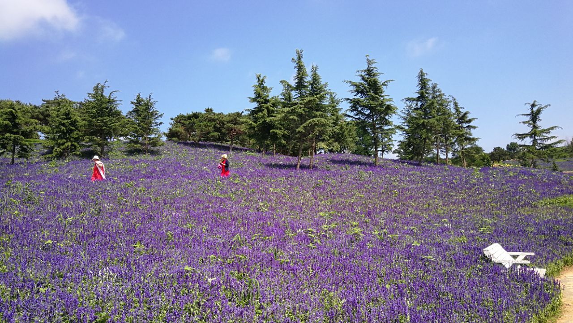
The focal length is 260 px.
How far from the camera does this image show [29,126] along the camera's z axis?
78.2 ft

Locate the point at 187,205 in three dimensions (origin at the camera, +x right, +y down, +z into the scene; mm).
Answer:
(-3811, 1695, 10125)

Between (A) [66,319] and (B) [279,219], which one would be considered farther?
(B) [279,219]

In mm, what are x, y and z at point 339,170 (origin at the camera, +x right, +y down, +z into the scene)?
(4598, 789, 22641)

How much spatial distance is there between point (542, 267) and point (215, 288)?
756cm

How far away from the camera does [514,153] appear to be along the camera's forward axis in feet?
185

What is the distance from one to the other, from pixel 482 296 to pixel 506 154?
95408 millimetres

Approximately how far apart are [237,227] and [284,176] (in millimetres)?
10507

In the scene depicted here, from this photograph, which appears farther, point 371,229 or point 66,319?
point 371,229

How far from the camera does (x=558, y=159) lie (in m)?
62.8

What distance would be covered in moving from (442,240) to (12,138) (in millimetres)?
31913

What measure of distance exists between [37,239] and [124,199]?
4.41m

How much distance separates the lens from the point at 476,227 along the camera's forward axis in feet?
31.5

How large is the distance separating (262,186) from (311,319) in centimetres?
1114

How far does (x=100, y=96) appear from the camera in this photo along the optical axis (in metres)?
27.4

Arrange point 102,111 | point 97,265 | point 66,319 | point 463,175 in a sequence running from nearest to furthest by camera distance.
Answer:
point 66,319, point 97,265, point 463,175, point 102,111

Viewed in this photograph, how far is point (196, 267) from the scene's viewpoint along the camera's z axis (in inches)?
201

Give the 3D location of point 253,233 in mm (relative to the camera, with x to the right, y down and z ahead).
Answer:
(-960, 2082, 7586)

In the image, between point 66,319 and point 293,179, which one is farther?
point 293,179

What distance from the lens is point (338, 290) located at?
15.6 feet

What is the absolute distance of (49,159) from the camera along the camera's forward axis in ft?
85.8

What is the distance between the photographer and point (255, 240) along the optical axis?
274 inches

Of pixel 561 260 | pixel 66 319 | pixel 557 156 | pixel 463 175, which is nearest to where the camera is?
pixel 66 319
